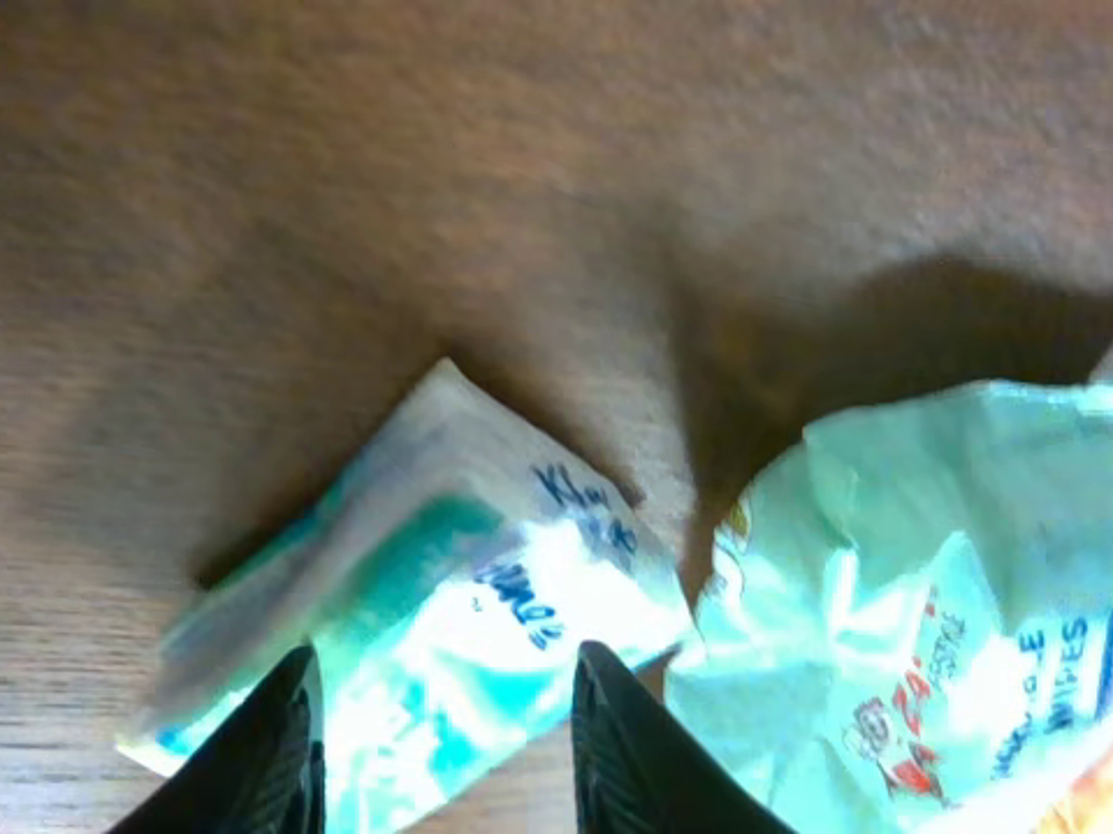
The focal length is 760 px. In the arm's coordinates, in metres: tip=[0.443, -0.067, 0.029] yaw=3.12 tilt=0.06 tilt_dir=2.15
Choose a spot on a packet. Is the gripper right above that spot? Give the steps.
Packet: pixel (469, 559)
Where the gripper would land: (444, 646)
Gap right in the picture ~ 0.004 m
Gap up in the picture ~ 0.018 m
Picture right, in the arm's axes = (cos(yaw), sin(yaw)) = (cos(3.12), sin(3.12)) = (-1.000, 0.022)
Picture up, in the arm's axes = (-sin(yaw), cos(yaw)) = (-0.022, -1.000)
Move = gap right * picture right + gap up * picture up = 0.004 * (-1.000, 0.022) + 0.018 * (-0.022, -1.000) = (-0.004, -0.018) m
New position = tip + move = (0.443, -0.067) + (-0.004, -0.018) = (0.439, -0.085) m
Distance to move = sqrt((-0.004)**2 + (-0.018)**2) = 0.018 m
Lined up (within 0.02 m)? 0.018 < 0.02, so yes
